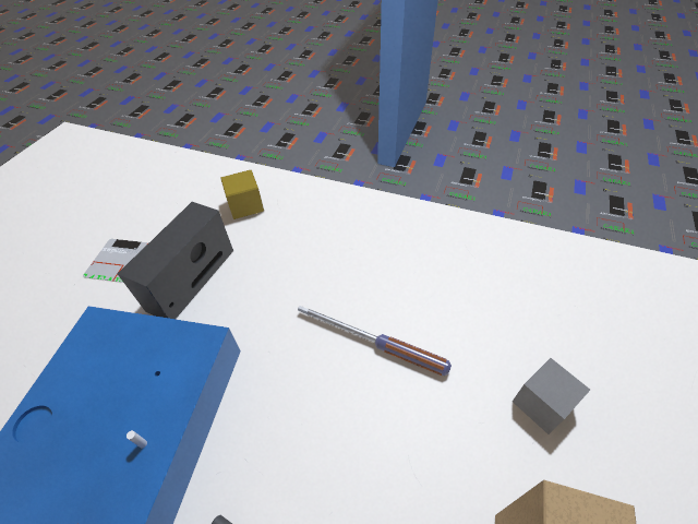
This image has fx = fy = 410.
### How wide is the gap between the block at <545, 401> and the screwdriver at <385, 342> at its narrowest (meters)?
Roughly 0.051 m.

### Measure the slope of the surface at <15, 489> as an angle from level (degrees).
Roughly 0 degrees.

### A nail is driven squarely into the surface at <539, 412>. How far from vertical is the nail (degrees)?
Roughly 90 degrees.

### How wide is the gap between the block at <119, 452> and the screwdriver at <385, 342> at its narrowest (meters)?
Roughly 0.060 m.

